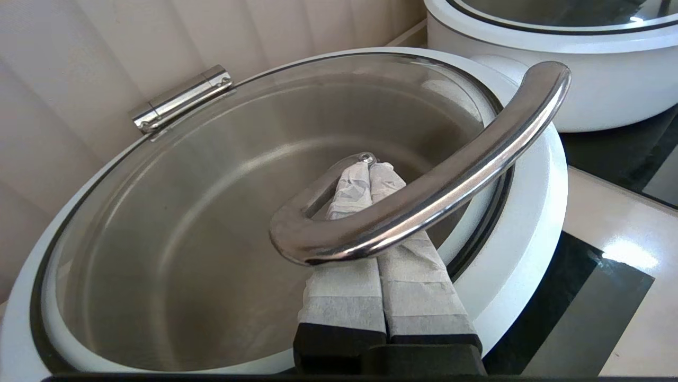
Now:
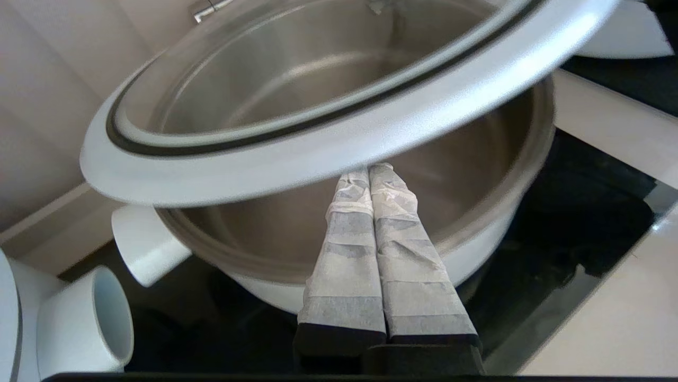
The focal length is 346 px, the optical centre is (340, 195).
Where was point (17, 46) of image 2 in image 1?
out of view
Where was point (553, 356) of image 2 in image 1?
out of view
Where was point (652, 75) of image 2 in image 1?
[608, 146]
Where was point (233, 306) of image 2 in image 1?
out of view
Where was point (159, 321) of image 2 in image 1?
out of view
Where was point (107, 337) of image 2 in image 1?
out of view
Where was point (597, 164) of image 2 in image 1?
[570, 244]
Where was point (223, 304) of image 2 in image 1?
out of view
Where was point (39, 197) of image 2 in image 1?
out of view
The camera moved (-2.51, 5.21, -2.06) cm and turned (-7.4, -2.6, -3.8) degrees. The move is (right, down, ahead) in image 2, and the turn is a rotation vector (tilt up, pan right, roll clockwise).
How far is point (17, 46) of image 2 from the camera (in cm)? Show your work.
Match in image 1: out of view, so can't triangulate
Depth ≈ 30.8 cm
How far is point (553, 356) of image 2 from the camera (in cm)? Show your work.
Match in image 1: out of view, so can't triangulate
Depth ≈ 26.1 cm
